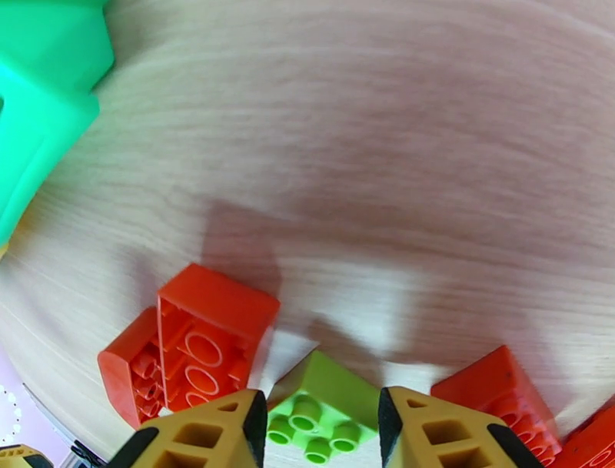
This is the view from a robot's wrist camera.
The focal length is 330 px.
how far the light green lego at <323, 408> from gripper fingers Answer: approx 0.2 cm
